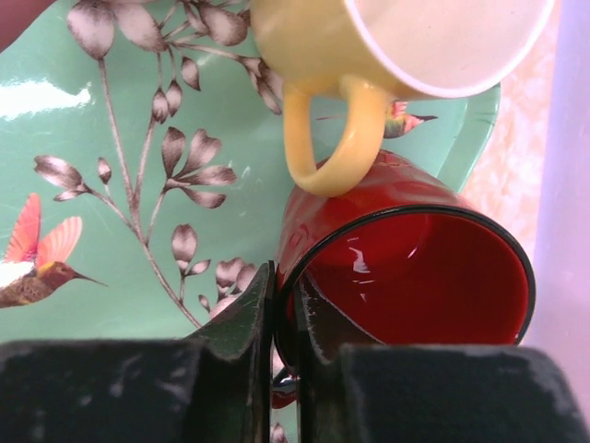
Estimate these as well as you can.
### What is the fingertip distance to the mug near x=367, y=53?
8.8 cm from the fingertips.

